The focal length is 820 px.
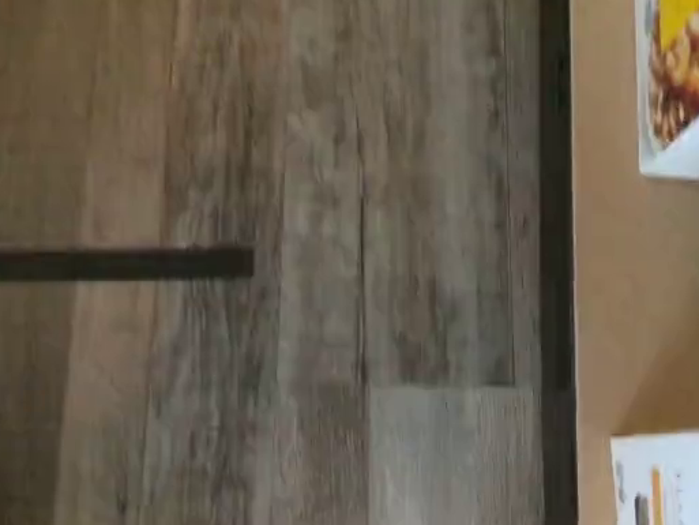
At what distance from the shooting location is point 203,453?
0.46m

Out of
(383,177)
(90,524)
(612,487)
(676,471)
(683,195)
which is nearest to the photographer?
(676,471)

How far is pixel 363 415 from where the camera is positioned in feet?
1.51

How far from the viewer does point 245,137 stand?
501mm

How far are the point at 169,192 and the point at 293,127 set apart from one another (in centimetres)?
8.4

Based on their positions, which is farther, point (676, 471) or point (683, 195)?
point (683, 195)

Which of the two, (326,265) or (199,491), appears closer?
(199,491)

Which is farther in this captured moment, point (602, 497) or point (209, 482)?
point (209, 482)

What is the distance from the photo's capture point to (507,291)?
1.562 feet

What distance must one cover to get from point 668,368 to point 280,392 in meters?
0.21

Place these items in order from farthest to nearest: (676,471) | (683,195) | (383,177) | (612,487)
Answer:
(383,177) → (683,195) → (612,487) → (676,471)

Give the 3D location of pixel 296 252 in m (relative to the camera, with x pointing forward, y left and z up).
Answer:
(0.483, 0.031, 0.006)

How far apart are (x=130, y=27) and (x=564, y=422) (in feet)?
1.16

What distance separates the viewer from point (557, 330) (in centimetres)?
46.8

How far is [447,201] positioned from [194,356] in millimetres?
174

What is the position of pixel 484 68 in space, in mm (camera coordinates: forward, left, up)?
(509, -83, 118)

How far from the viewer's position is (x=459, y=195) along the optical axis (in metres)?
0.49

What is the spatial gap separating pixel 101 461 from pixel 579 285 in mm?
275

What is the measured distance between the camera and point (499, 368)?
46.5 cm

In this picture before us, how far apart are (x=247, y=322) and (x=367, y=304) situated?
0.230ft

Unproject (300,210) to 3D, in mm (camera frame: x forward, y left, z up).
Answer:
(489, 29, 31)

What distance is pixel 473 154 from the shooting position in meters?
0.50

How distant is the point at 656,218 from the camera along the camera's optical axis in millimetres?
407
